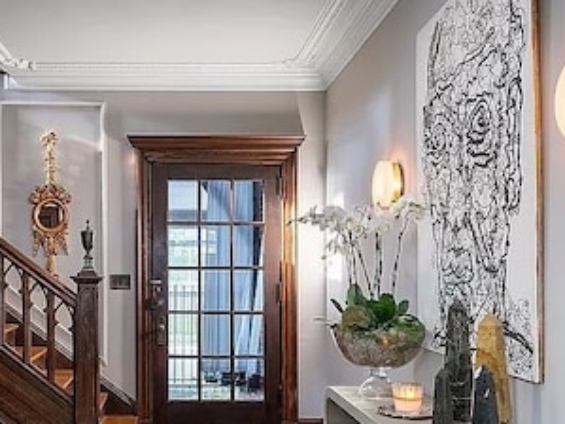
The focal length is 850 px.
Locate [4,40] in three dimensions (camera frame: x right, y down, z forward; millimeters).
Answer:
(-1761, -1084, 5322)

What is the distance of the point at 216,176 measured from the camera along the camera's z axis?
20.4 ft

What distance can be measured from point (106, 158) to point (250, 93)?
116 cm

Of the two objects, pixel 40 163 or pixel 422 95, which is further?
pixel 40 163

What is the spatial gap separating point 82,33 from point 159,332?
219 cm

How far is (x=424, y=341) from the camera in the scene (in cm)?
354

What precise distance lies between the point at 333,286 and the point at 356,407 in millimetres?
2594

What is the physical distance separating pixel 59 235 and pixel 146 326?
0.91 metres

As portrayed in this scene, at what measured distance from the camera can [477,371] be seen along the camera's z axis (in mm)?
2450

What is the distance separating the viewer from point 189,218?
616 cm

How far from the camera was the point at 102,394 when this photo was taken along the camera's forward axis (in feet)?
19.1

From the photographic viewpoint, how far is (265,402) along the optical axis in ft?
20.3

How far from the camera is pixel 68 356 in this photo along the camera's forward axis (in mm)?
5874

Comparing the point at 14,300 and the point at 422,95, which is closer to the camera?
the point at 422,95

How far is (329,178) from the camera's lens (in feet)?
20.1

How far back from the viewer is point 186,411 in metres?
6.11

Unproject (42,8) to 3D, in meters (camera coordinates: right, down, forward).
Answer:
(-1.34, -1.13, 4.71)

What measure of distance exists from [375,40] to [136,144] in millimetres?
2105

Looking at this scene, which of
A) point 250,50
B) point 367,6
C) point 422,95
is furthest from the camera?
point 250,50

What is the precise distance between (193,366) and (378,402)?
305 centimetres

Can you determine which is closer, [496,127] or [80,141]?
[496,127]

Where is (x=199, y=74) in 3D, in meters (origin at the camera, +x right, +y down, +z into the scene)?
(-0.61, -0.99, 6.19)

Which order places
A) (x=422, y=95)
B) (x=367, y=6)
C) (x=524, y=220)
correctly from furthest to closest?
(x=367, y=6)
(x=422, y=95)
(x=524, y=220)
